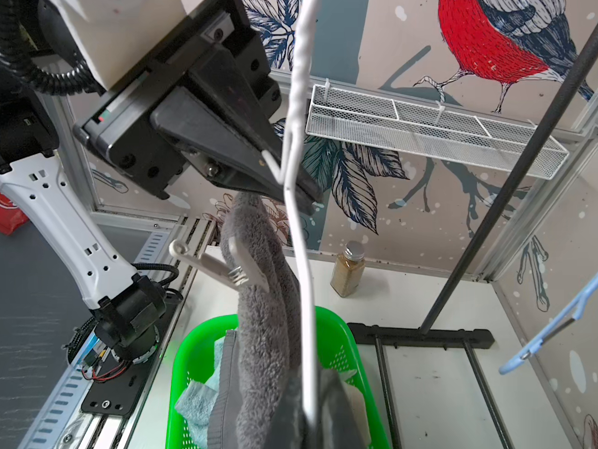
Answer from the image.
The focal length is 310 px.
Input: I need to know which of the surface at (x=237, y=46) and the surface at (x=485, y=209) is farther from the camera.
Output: The surface at (x=485, y=209)
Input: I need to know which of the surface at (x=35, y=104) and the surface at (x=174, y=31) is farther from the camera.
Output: The surface at (x=35, y=104)
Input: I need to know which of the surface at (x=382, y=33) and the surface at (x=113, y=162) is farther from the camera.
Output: The surface at (x=382, y=33)
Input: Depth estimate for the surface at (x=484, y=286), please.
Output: ~753 mm
